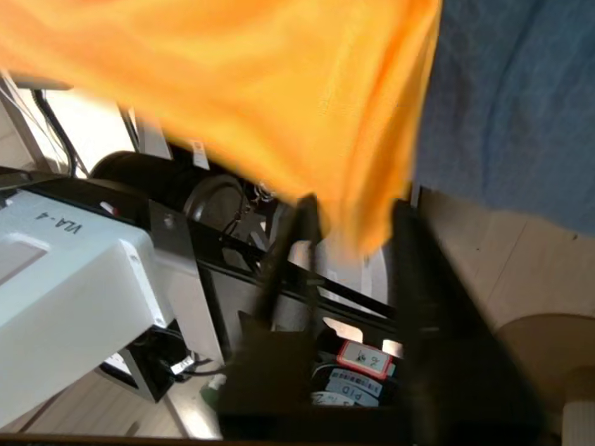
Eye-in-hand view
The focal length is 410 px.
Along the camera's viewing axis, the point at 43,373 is 14.6 in out.
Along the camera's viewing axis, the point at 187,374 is 20.8 in out.
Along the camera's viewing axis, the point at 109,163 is 20.9 in out.
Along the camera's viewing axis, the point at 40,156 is 57.0 in out.
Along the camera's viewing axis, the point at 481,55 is 5.0 in out.
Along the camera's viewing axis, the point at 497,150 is 6.0 in out.
